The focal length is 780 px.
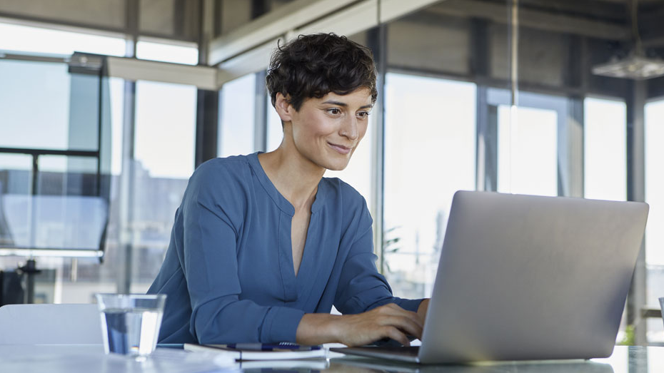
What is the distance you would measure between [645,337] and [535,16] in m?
1.38

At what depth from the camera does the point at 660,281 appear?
282cm

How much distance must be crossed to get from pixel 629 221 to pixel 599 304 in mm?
121

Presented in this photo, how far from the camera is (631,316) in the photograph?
2.90 meters

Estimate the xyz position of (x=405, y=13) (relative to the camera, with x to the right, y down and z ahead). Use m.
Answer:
(0.36, -0.86, 3.87)

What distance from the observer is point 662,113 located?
9.23ft

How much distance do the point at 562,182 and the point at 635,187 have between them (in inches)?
11.9

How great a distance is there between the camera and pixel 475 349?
970 mm

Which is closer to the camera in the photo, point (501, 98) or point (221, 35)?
point (501, 98)

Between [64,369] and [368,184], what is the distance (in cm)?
337

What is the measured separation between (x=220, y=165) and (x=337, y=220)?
11.3 inches

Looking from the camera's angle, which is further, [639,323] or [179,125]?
[179,125]

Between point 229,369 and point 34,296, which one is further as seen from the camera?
point 34,296

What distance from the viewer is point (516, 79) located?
334 cm

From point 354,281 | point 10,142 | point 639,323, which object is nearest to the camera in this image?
point 354,281

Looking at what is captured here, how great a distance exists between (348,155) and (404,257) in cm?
235

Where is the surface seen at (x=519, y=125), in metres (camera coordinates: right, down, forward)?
(0.80, -0.26, 3.31)

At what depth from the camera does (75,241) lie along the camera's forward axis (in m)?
4.45

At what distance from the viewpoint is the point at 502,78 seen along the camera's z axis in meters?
3.39

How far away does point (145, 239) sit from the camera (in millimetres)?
4817

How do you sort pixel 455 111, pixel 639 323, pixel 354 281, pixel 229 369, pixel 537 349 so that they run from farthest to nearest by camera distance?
pixel 455 111 → pixel 639 323 → pixel 354 281 → pixel 537 349 → pixel 229 369

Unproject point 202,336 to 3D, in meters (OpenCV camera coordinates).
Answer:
(-0.20, 0.23, 1.19)

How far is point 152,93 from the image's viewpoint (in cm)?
484
